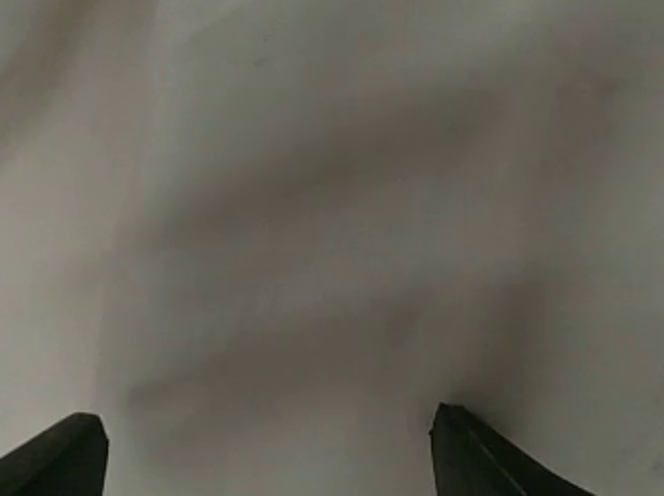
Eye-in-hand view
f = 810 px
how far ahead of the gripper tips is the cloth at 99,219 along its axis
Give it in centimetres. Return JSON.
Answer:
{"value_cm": 5.9}
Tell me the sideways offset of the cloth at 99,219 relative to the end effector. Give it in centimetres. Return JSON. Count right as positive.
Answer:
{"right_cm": -4.0}
